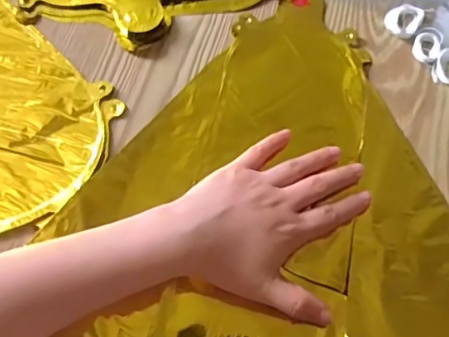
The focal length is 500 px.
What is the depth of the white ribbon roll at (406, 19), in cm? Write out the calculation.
Edges: (383, 20), (424, 20)
Actual span ≈ 3.7 cm
Apparent span = 424 - 383 = 41 px
Depth = focal length × actual span / apparent span = 500 × 3.7 / 41 = 45.1 cm
